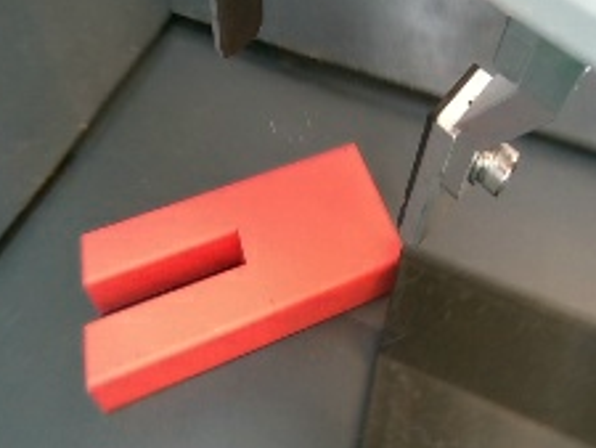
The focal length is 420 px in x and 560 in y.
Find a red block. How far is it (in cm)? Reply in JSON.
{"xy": [284, 250], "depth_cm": 20.5}
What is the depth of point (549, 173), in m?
0.263
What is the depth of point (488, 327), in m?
0.183
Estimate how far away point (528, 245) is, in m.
0.236
